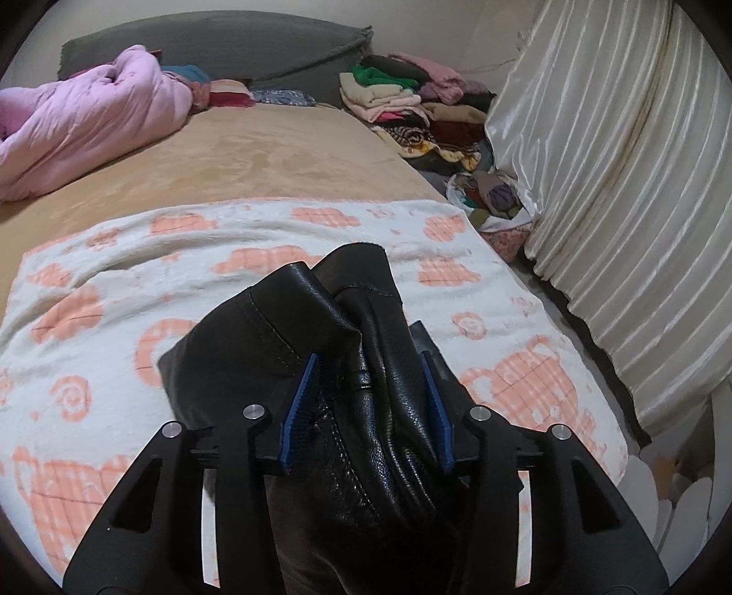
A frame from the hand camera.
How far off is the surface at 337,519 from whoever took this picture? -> 0.071 meters
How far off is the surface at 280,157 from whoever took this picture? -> 0.705 meters
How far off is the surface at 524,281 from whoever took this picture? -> 1.453 meters
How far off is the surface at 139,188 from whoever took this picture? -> 0.451 meters
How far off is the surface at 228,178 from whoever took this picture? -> 0.560 meters
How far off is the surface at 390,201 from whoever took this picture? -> 0.675 meters
